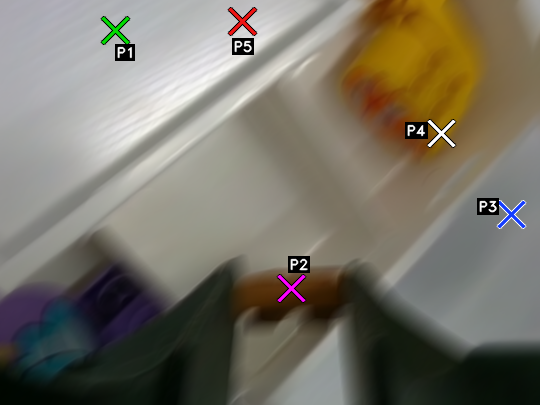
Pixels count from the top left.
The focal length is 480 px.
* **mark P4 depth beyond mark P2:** 91 millimetres
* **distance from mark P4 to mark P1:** 153 millimetres
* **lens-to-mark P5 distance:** 222 millimetres
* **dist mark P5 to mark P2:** 140 millimetres
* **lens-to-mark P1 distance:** 202 millimetres
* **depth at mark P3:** 296 millimetres
